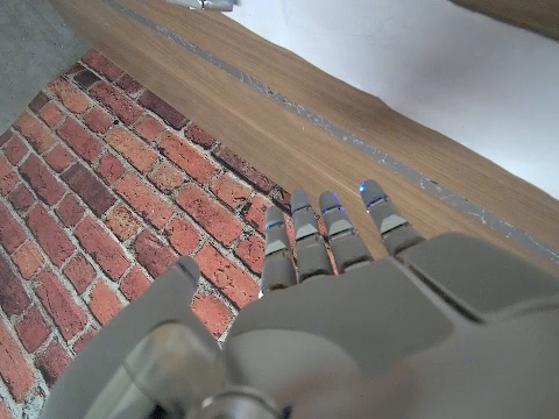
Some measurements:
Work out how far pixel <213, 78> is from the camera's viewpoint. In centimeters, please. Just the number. 38.8
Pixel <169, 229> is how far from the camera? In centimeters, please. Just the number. 55.8
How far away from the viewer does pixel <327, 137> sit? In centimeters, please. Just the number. 30.7
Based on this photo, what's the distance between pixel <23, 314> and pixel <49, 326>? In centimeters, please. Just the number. 7.6
